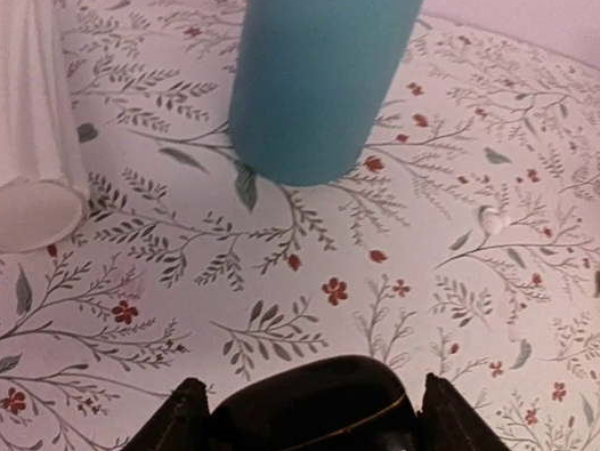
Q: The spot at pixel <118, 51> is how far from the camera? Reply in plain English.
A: About 287 mm from the camera.
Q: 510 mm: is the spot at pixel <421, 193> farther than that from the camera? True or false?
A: False
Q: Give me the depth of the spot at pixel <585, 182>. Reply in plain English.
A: Looks like 345 mm.
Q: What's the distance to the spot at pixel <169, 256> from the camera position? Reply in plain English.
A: The spot at pixel <169, 256> sits about 227 mm away.
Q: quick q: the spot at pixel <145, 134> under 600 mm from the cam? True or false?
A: True
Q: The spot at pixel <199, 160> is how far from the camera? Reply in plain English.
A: 260 mm from the camera.
